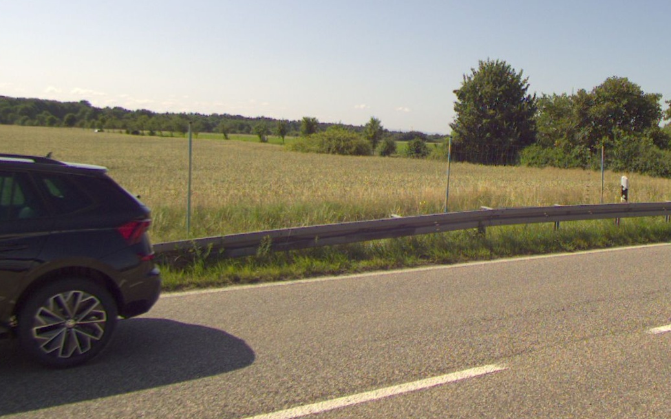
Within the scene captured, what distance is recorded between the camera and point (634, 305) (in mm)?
6836

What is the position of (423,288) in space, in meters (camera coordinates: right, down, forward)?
(1.09, 0.92, 7.77)

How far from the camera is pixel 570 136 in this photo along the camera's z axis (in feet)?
164

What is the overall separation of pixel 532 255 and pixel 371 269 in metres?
3.01

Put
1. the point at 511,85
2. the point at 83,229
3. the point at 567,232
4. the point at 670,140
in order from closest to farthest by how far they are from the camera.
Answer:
the point at 83,229 < the point at 567,232 < the point at 670,140 < the point at 511,85

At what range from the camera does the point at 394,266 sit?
935 cm

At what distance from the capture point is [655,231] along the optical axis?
12935mm

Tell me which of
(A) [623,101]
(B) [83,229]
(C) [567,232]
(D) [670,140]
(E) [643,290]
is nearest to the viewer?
(B) [83,229]

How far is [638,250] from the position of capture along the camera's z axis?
1101 cm

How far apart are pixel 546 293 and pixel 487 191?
11683 mm

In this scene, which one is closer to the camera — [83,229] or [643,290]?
[83,229]

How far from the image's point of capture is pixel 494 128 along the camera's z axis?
5906 centimetres

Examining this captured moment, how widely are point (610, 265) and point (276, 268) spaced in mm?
6007

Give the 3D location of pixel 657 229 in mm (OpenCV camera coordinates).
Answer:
(6937, 432, 13008)

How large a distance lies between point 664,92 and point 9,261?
63.9 metres

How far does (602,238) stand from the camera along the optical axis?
11915mm

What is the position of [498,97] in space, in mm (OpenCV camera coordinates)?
(14967, -9800, 56390)

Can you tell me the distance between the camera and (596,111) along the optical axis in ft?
152

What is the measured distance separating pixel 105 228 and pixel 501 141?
5422 cm

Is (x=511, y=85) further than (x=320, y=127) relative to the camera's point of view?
No

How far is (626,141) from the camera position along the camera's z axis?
44.3m

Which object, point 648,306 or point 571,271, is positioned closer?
point 648,306

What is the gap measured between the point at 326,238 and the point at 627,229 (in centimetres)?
693
